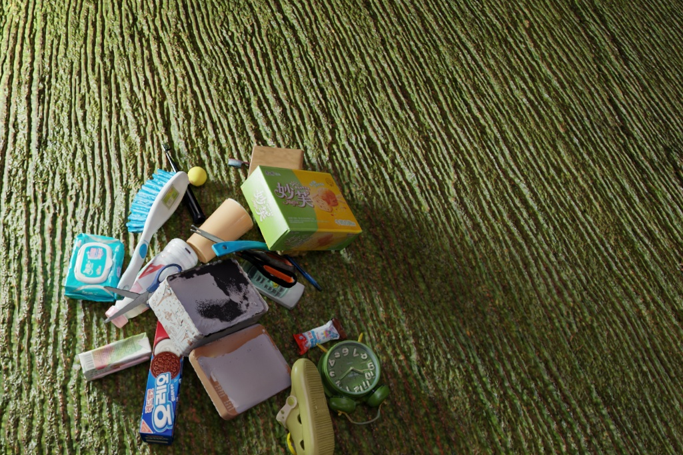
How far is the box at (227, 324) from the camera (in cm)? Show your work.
Edges: (185, 270), (260, 402)
True span across the line of sight ~ 26.8 cm
Span in the image = sqrt((260 - 185)**2 + (402 - 270)**2) = 152 px
Focal length ~ 610 px
Distance = focal length * true span / span in the image = 610 * 26.8 / 152 = 107.6 cm
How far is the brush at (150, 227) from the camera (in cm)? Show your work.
Edges: (184, 171), (117, 287)
True span across the line of sight ~ 25.8 cm
Span in the image = sqrt((184 - 117)**2 + (287 - 171)**2) = 134 px
Distance = focal length * true span / span in the image = 610 * 25.8 / 134 = 117.4 cm
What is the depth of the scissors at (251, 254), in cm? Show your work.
Edges: (191, 227), (296, 276)
True span across the line of sight ~ 22.0 cm
Span in the image = sqrt((296 - 191)**2 + (276 - 227)**2) = 116 px
Distance = focal length * true span / span in the image = 610 * 22.0 / 116 = 115.7 cm
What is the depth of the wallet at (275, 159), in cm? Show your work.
Edges: (250, 160), (303, 164)
True span across the line of sight ~ 11.4 cm
Span in the image = sqrt((303 - 250)**2 + (164 - 160)**2) = 53 px
Distance = focal length * true span / span in the image = 610 * 11.4 / 53 = 131.2 cm
